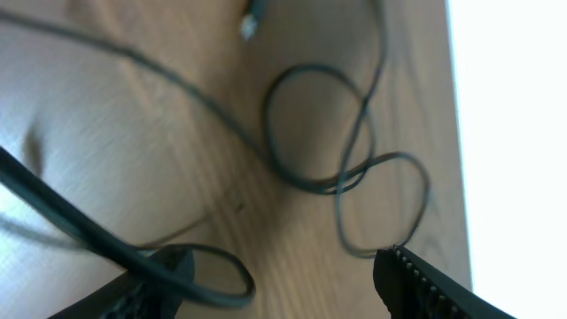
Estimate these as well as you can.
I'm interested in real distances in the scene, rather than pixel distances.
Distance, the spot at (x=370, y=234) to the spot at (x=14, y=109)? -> 34.2 centimeters
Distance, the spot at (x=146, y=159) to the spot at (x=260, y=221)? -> 11.4 centimeters
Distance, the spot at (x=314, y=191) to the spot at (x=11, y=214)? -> 23.0 centimeters
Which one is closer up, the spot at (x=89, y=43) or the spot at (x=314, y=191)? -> the spot at (x=89, y=43)
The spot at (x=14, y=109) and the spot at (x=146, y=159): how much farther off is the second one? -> 4.2 centimeters
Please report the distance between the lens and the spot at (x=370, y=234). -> 35.1 centimeters
